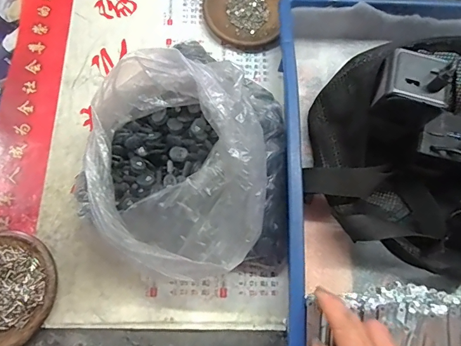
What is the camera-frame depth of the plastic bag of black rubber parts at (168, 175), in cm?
38.9
